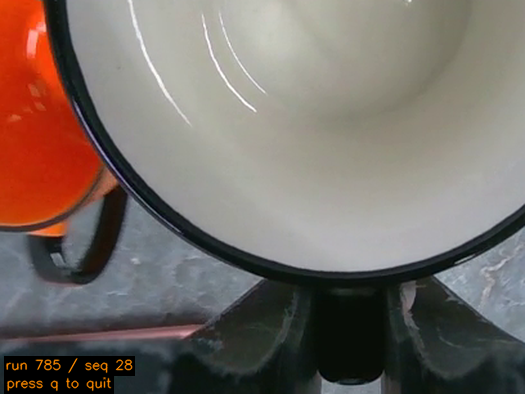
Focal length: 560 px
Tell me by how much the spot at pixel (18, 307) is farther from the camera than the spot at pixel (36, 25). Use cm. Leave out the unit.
7.3
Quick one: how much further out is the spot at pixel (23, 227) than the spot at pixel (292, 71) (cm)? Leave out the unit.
9.3
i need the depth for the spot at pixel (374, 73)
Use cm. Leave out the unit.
11.3
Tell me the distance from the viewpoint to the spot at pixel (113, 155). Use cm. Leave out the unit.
9.3
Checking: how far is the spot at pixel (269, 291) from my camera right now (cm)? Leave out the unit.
10.0
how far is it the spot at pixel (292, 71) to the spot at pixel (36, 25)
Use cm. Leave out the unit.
19.9
